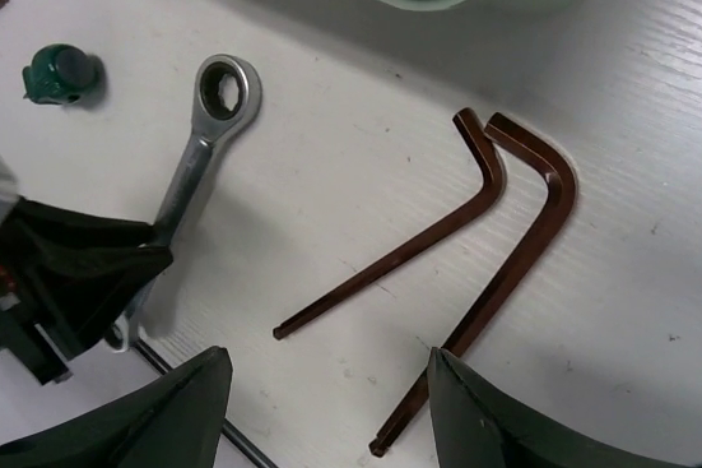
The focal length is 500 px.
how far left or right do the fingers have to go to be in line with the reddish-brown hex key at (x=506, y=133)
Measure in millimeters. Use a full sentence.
The horizontal offset in the image from the tool tip to the reddish-brown hex key at (x=506, y=133) is 67 mm right.
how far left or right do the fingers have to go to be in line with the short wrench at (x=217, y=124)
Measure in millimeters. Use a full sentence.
The horizontal offset in the image from the tool tip to the short wrench at (x=217, y=124) is 66 mm left.
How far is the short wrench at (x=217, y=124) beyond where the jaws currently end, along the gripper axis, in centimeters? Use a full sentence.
In the gripper's forward direction, the gap from the tips to the short wrench at (x=217, y=124) measures 16.2 cm.
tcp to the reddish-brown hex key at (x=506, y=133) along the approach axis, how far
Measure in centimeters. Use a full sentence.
Measured along the approach axis, the fingertips are short of the reddish-brown hex key at (x=506, y=133) by 9.3 cm.
